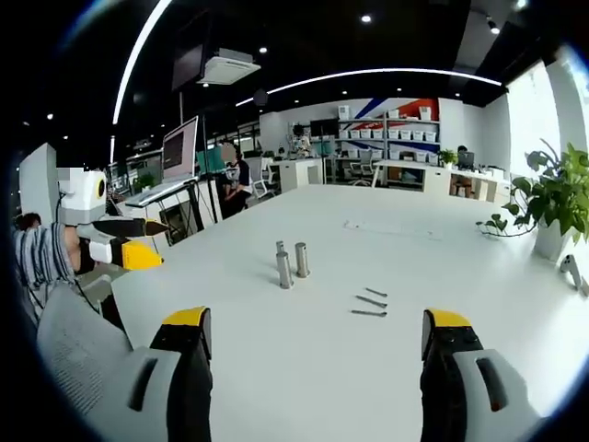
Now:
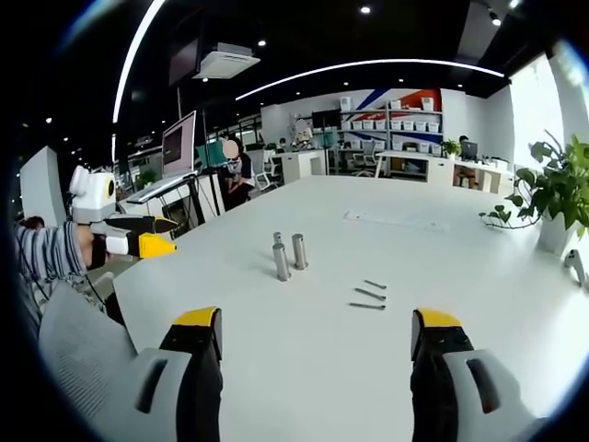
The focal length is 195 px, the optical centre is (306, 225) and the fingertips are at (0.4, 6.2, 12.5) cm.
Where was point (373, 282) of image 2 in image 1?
[374, 290]
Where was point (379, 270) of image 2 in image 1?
[379, 278]
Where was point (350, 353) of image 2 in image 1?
[353, 358]
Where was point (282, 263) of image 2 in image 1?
[285, 271]
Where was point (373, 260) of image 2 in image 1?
[372, 268]
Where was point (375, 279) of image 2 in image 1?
[375, 287]
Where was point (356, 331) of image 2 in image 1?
[358, 337]
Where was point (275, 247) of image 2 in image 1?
[278, 255]
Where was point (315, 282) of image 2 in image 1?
[316, 290]
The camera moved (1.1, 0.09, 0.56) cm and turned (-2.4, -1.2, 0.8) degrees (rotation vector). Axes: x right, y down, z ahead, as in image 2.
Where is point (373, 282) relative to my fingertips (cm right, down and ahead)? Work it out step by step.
Match in image 1: (374, 290)
Lens distortion: small
Corrected for the turn = (374, 290) rotated by (2.4, 1.2, -0.8) degrees = (379, 281)
Parallax in x = 379 - 373 = 6 px, too small to triangulate
Depth: about 30.1 cm
Right of the camera: about 11.1 cm
Down from the camera: about 9.4 cm
From the fingertips = (right, down, depth) - fingertips = (11.1, 9.4, 30.1) - (0.4, 6.2, 12.5) = (10.7, 3.2, 17.6) cm
Between the fingers? no
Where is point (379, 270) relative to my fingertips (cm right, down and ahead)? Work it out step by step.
Match in image 1: (379, 278)
Lens distortion: small
Corrected for the turn = (379, 278) rotated by (2.4, 1.2, -0.8) degrees = (384, 269)
Parallax in x = 384 - 379 = 5 px, too small to triangulate
Depth: about 32.8 cm
Right of the camera: about 13.2 cm
Down from the camera: about 8.1 cm
From the fingertips = (right, down, depth) - fingertips = (13.2, 8.1, 32.8) - (0.4, 6.2, 12.5) = (12.8, 1.9, 20.3) cm
Between the fingers? no
